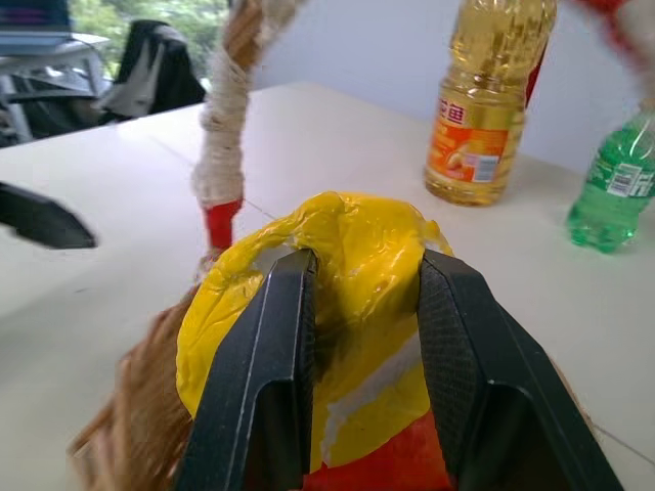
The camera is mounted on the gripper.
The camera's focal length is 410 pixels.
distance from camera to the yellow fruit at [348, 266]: 97 millimetres.
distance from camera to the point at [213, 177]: 164 millimetres.
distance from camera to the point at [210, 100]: 146 millimetres.
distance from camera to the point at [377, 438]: 114 millimetres.
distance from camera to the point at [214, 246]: 190 millimetres.
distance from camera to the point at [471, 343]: 62 millimetres.
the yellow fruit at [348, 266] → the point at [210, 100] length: 89 millimetres.
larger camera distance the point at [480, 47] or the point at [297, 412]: The point at [480, 47].
